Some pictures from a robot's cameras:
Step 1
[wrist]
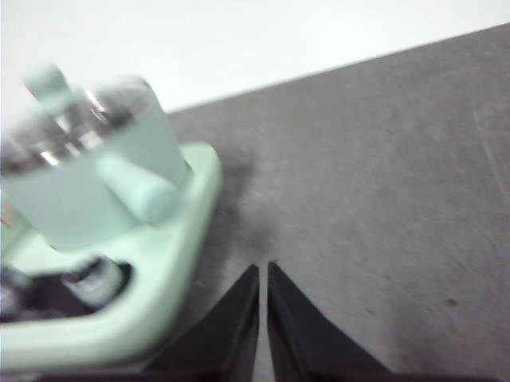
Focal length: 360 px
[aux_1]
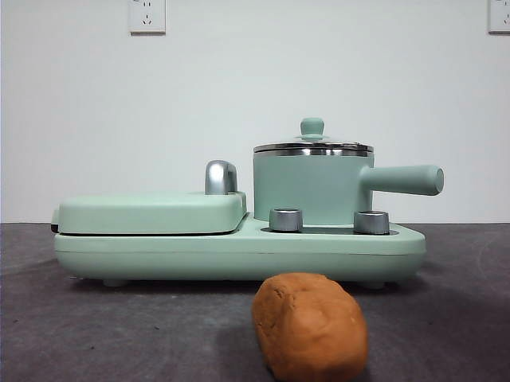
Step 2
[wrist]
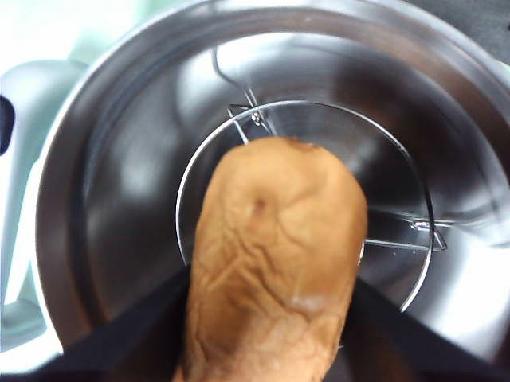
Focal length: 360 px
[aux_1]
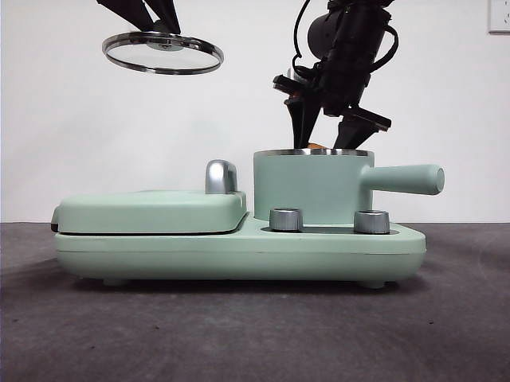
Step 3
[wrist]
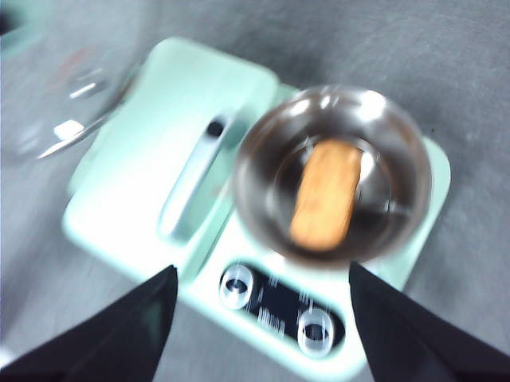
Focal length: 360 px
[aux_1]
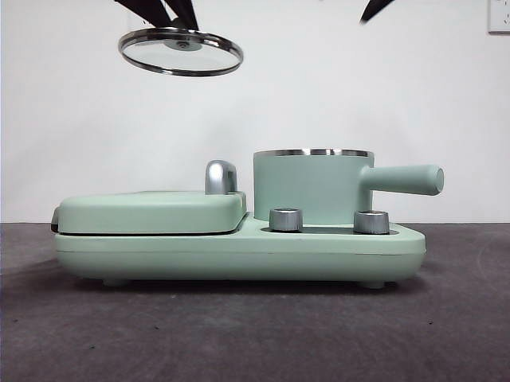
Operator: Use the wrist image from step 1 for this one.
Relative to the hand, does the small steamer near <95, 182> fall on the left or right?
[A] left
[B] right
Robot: [A]
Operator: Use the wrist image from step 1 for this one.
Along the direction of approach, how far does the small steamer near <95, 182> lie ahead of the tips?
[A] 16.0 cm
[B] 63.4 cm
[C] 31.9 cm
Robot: [A]
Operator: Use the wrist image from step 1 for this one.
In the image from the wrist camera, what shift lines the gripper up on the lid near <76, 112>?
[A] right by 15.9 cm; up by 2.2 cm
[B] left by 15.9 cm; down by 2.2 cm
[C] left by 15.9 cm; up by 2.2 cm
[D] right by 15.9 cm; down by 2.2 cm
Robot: [C]
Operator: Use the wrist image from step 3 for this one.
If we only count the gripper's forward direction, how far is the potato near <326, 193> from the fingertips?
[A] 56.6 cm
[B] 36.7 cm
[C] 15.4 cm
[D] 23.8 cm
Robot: [C]
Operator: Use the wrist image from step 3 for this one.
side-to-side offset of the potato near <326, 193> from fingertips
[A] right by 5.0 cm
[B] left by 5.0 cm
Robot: [A]
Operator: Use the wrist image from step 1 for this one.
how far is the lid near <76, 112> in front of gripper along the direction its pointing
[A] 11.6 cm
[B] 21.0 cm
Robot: [B]
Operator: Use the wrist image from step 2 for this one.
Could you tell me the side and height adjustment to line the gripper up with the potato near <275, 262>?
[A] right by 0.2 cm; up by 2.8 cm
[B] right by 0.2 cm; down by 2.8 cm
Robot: [A]
